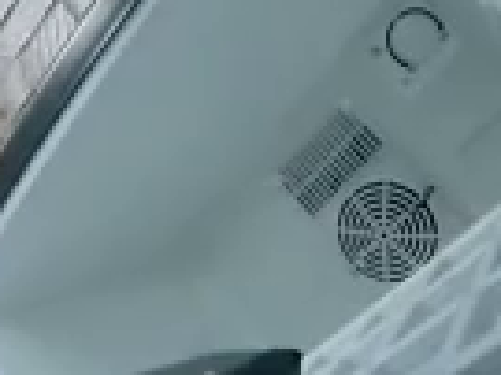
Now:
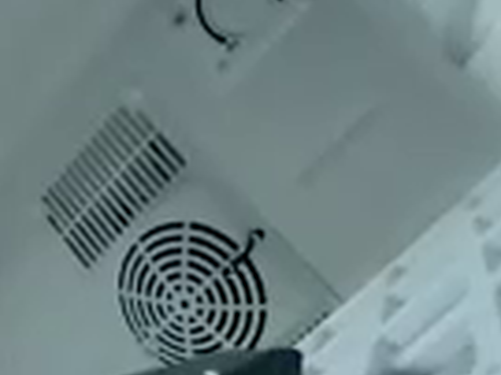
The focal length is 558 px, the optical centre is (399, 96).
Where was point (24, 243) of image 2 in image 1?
[261, 203]
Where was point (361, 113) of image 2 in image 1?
[498, 110]
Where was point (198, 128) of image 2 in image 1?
[390, 121]
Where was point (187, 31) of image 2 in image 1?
[381, 59]
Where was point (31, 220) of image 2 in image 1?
[269, 187]
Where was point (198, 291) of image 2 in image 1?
[393, 226]
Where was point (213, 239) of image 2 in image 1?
[403, 192]
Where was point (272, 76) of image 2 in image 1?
[440, 87]
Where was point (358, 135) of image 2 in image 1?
[496, 124]
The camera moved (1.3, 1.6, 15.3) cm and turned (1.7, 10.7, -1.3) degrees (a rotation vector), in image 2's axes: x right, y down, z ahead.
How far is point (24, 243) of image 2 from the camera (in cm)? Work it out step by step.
In image 1: (261, 203)
Lens distortion: too large to triangulate
Depth ≈ 28.1 cm
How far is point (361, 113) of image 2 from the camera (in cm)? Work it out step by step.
In image 1: (498, 110)
Lens distortion: small
Without the rotation = (498, 110) rotated by (-1.7, -10.7, 1.3) degrees = (392, 127)
Parallax in x = 392 − 361 = 31 px
Pixels from centre = 392 − 399 = -7 px
Depth = (focal length × move right − pixels from centre × move ahead) / parallax = (558 × 1.3 − (-7) × 15.3) / 31 = (725.4 − (-107.1)) / 31 = 832.5 / 31 = 26.9 cm
